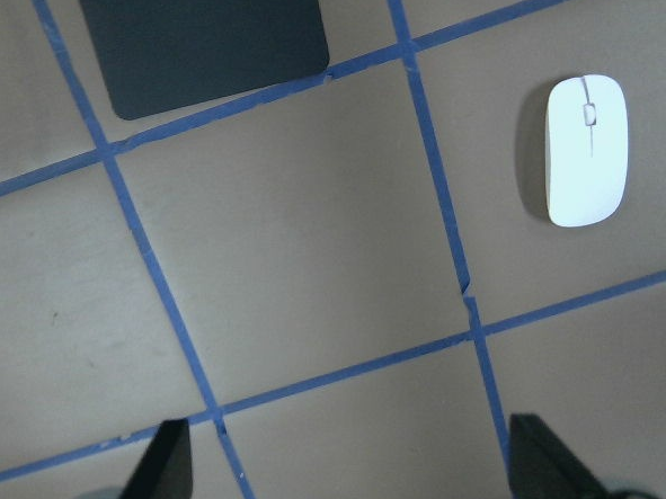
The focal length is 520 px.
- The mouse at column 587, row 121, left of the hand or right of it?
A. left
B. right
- B.
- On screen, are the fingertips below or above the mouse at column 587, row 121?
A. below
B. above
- A.
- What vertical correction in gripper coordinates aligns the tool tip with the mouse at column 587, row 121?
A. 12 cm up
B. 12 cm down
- A.
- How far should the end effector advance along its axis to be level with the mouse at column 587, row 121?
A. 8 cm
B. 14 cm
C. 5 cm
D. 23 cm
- D.
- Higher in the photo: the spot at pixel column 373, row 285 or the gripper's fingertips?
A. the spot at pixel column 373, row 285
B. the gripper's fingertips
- A.
